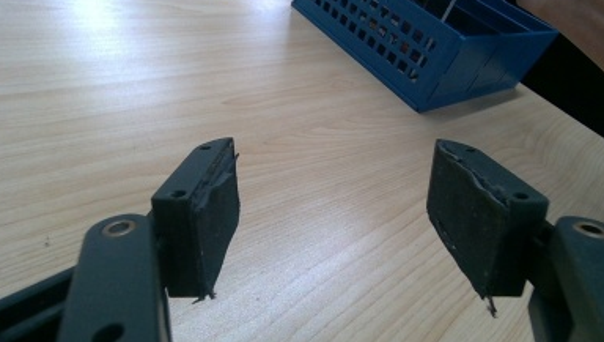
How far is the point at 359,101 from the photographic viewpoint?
35.4 cm

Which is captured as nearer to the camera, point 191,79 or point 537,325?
point 537,325

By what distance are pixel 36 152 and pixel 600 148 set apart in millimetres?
591

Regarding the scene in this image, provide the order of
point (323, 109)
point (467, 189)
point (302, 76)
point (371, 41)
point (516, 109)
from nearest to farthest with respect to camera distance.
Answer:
point (467, 189) → point (323, 109) → point (302, 76) → point (371, 41) → point (516, 109)

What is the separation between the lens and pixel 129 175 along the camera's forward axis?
218 millimetres

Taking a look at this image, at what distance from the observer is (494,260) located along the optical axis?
0.074 m

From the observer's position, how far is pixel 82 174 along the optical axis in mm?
210

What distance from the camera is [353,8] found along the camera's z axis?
16.21 inches

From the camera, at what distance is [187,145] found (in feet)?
0.813

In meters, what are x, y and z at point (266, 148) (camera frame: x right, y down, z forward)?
(-0.027, -0.017, 0.267)

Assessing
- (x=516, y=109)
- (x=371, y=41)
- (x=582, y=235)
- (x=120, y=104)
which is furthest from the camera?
(x=516, y=109)

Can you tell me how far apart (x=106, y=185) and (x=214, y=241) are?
0.159m

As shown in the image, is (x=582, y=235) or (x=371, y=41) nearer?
(x=582, y=235)

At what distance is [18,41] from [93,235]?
303 mm

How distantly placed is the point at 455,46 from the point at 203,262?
327 mm

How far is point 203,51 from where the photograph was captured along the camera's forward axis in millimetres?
340

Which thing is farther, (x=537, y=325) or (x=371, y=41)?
(x=371, y=41)

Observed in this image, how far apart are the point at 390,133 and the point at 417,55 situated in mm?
102

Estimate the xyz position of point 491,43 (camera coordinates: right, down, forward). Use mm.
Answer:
(200, -134, 350)

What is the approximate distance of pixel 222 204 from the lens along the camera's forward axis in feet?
0.291

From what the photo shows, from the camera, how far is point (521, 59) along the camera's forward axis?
43.1 cm

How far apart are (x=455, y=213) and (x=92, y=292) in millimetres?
82

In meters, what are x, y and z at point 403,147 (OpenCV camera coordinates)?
(0.095, -0.022, 0.318)
